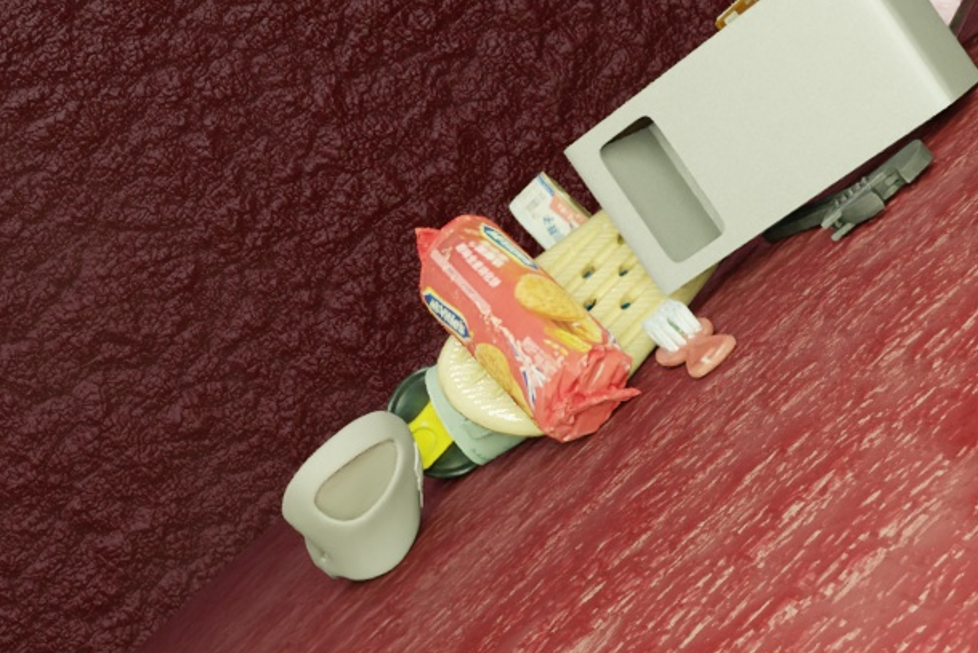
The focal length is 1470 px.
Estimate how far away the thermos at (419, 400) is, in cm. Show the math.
Edge pixels: (403, 379), (457, 478)
Physical size across the view ≈ 9.9 cm
Size in pixels = sqrt((457 - 403)^2 + (478 - 379)^2) = 113 px
Distance = focal length * physical size / size in pixels = 1470 * 9.9 / 113 = 128.8 cm
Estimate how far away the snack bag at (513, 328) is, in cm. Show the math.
Edge pixels: (416, 229), (609, 416)
Physical size across the view ≈ 17.2 cm
Size in pixels = sqrt((609 - 416)^2 + (416 - 229)^2) = 269 px
Distance = focal length * physical size / size in pixels = 1470 * 17.2 / 269 = 94.0 cm
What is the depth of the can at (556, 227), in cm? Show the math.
Edge pixels: (513, 199), (603, 270)
Physical size across the view ≈ 9.3 cm
Size in pixels = sqrt((603 - 513)^2 + (270 - 199)^2) = 115 px
Distance = focal length * physical size / size in pixels = 1470 * 9.3 / 115 = 118.9 cm
